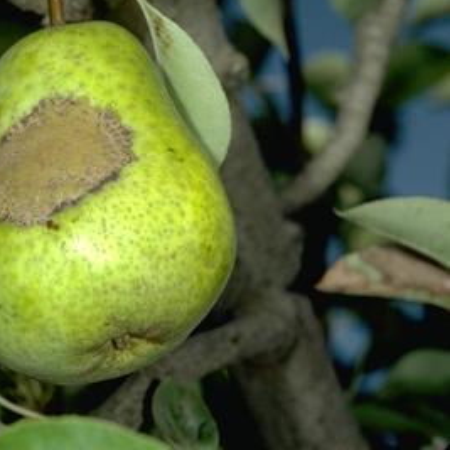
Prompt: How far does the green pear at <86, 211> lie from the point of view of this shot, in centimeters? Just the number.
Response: 47.2

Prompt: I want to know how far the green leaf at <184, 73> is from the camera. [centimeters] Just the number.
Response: 52.8

